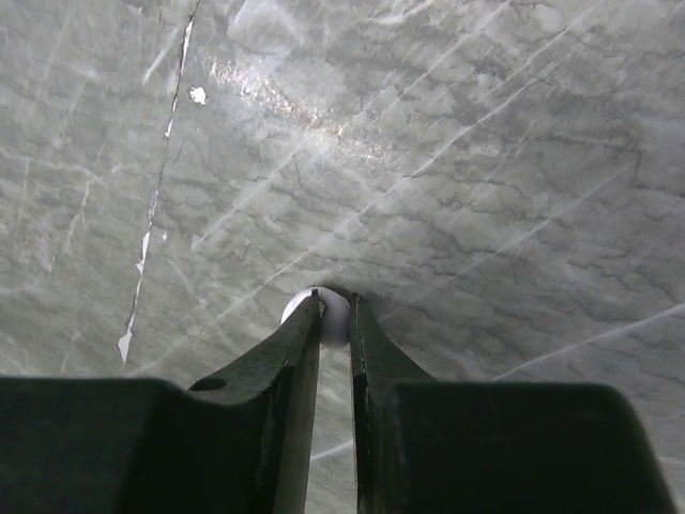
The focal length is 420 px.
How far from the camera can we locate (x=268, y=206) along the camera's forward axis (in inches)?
5.87

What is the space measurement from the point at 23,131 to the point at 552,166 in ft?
0.68

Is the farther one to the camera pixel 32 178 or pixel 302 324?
pixel 32 178

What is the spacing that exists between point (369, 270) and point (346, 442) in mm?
88

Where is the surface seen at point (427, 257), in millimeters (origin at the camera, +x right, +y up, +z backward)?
(25, -1, -136)

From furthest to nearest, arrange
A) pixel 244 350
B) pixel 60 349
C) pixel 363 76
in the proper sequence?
1. pixel 60 349
2. pixel 244 350
3. pixel 363 76

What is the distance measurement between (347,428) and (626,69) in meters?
0.16

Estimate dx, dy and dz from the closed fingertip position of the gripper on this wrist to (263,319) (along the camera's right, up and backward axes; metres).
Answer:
(-0.030, -0.008, -0.023)

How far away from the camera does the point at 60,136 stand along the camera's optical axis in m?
0.17

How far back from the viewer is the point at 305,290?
0.508 ft

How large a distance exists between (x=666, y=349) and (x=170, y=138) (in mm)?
175

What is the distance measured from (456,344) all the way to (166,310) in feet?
0.42

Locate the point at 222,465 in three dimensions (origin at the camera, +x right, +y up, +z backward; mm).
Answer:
(-16, -26, -51)

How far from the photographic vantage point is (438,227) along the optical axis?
0.13 m

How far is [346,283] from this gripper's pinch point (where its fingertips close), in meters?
0.009

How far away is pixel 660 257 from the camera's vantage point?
0.368ft

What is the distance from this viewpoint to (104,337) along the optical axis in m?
0.22

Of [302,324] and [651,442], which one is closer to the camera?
[302,324]

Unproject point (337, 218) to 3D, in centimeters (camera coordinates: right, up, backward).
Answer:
(-0.4, 1.2, -14.1)

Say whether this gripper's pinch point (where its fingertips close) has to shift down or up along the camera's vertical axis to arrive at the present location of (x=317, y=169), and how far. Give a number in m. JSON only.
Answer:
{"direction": "up", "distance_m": 0.046}

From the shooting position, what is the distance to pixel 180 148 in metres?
0.15

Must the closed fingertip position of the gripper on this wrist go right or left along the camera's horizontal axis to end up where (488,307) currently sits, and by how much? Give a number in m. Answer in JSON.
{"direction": "right", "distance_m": 0.050}

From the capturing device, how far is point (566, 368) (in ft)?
0.44

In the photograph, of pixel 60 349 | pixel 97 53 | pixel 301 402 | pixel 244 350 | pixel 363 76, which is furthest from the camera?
pixel 60 349

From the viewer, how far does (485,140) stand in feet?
0.38

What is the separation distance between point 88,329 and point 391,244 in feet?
0.58
